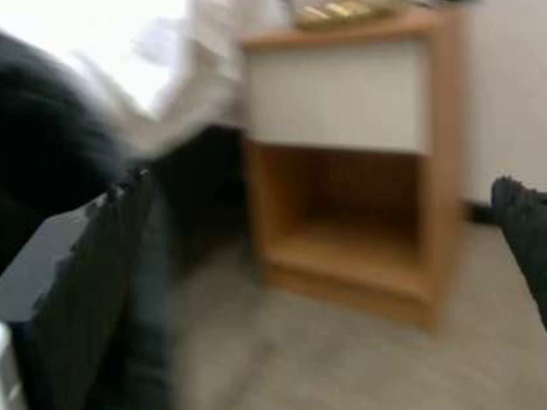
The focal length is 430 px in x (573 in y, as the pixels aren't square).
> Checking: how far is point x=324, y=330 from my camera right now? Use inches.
33.8 inches from the camera.
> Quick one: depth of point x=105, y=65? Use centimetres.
The depth is 61.3 centimetres.
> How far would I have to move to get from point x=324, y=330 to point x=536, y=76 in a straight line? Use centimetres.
approx 62.8 centimetres
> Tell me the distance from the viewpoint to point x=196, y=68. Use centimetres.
Looks like 70.9 centimetres.
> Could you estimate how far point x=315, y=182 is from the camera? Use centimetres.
Roughly 109.8 centimetres from the viewpoint.
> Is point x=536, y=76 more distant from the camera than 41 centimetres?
Yes.
